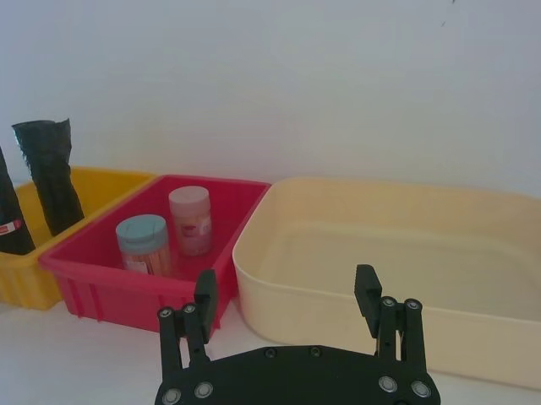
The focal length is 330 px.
Prompt: Estimate depth: pixel <73, 383>. In centimetres, please. No need to be exact. Tell me briefly.
Response: The distance from the camera to pixel <73, 383> is 27 cm.

Prompt: Estimate depth: the garbage bag at <7, 215>. In centimetres, please. No need to be exact. Tell me briefly.
Response: The distance from the camera to the garbage bag at <7, 215> is 34 cm.

Prompt: Estimate depth: pixel <506, 79>. In centimetres, please. No need to be exact. Tell me briefly.
Response: The distance from the camera to pixel <506, 79> is 40 cm.

Prompt: Estimate depth: pixel <423, 27>. In centimetres, please. No need to be exact. Tell me briefly.
Response: The distance from the camera to pixel <423, 27> is 40 cm.

Prompt: Estimate depth: pixel <397, 261>. In centimetres, please. No need to be exact. Tell me briefly.
Response: The distance from the camera to pixel <397, 261> is 41 cm.

Prompt: Estimate depth: pixel <365, 36>. In centimetres, please. No need to be exact. Tell me briefly.
Response: The distance from the camera to pixel <365, 36> is 42 cm.

Prompt: Looking at this photo, is pixel <379, 364> or pixel <342, 130> farther from where the picture was taken? Tell me briefly.
Response: Comparing pixel <342, 130> and pixel <379, 364>, the more distant object is pixel <342, 130>.

